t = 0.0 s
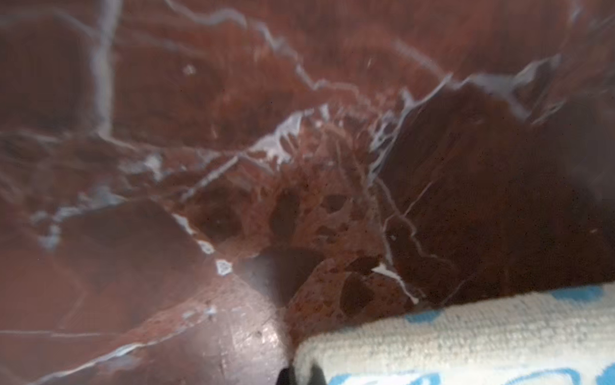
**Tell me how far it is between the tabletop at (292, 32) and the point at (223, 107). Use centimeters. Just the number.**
3.1

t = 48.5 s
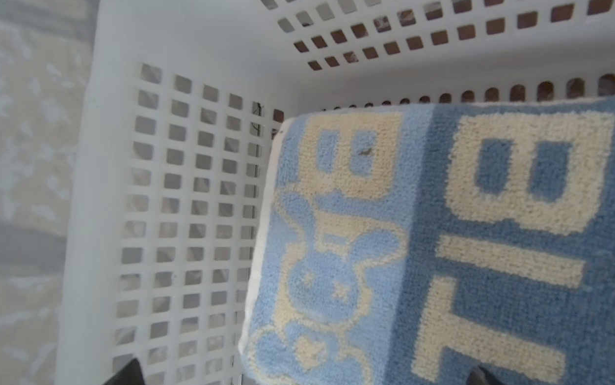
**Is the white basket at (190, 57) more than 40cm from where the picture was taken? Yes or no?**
No.

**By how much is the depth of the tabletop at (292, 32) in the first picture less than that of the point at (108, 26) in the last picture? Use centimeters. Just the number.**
2.8

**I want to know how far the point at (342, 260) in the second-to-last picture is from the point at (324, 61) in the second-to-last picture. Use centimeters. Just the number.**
6.8

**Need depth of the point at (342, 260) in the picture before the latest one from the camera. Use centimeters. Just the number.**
12.8

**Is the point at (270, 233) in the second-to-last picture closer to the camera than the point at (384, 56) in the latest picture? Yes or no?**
Yes.

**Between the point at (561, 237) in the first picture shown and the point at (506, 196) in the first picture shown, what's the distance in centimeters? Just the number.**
3.7

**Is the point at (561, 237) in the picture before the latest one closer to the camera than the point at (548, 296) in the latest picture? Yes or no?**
No.

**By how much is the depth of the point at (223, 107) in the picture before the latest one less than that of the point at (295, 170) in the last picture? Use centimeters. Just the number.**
4.1

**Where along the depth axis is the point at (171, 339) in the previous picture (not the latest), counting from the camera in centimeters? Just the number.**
12.2

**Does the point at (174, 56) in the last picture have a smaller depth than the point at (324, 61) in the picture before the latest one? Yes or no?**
No.

